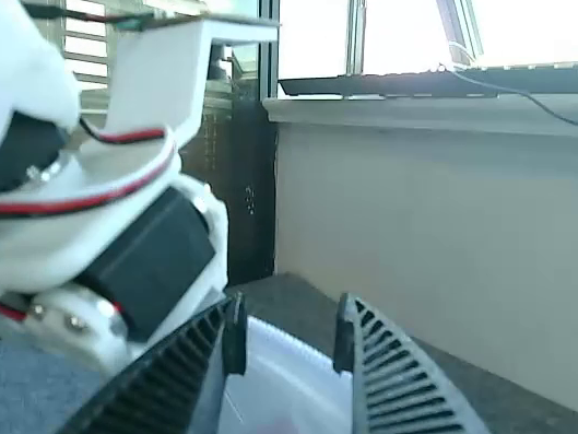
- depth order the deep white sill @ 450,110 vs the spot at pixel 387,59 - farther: The spot at pixel 387,59
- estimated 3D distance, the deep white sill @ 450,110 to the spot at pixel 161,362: 17 in
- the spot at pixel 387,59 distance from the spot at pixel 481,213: 19 in
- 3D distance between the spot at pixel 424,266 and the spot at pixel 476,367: 5 in
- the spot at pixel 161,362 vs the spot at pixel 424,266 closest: The spot at pixel 161,362
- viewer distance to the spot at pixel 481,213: 19 in
